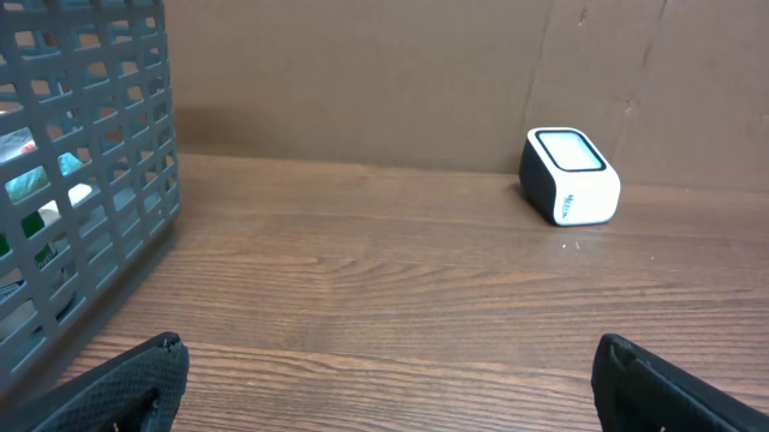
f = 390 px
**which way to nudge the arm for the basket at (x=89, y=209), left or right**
For the basket at (x=89, y=209), it's left.

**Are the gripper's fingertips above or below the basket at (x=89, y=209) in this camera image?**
The gripper's fingertips appear below the basket at (x=89, y=209) in the camera image.

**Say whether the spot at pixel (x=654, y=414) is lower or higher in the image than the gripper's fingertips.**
In the image, the spot at pixel (x=654, y=414) appears lower than the gripper's fingertips.

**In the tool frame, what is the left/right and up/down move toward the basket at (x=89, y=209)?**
You'd move 8.2 inches left and 1.7 inches down.

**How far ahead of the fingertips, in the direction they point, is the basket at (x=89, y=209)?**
Around 6.9 inches to go.

